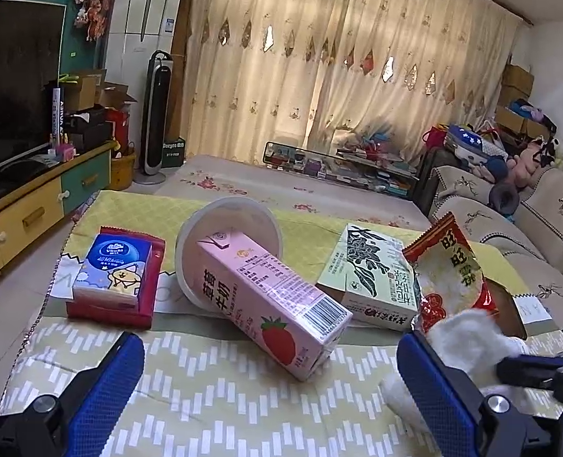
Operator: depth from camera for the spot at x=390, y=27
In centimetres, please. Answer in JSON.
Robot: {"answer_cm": 222.7}
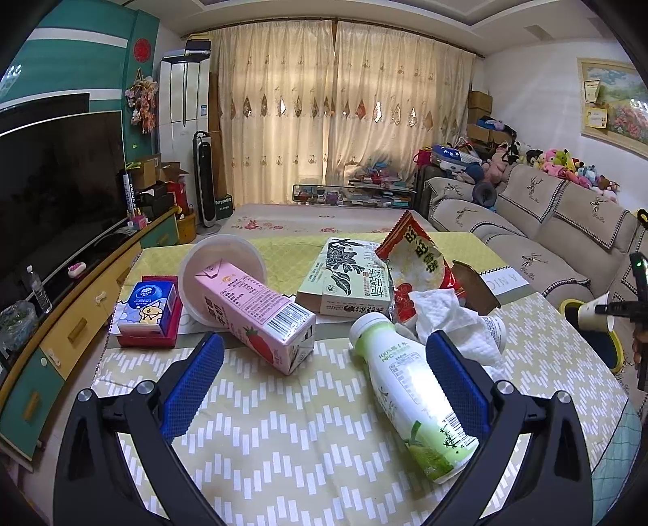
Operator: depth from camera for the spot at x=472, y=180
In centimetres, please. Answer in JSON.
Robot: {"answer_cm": 187.4}
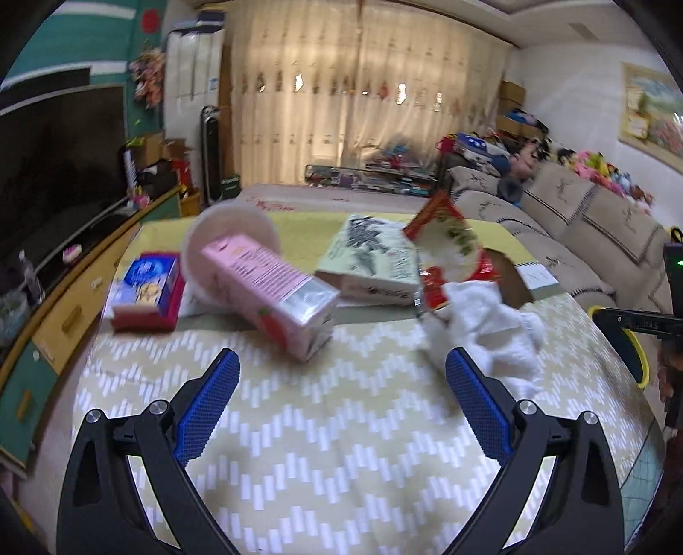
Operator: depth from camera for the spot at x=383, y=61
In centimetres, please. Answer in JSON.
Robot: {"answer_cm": 187.9}
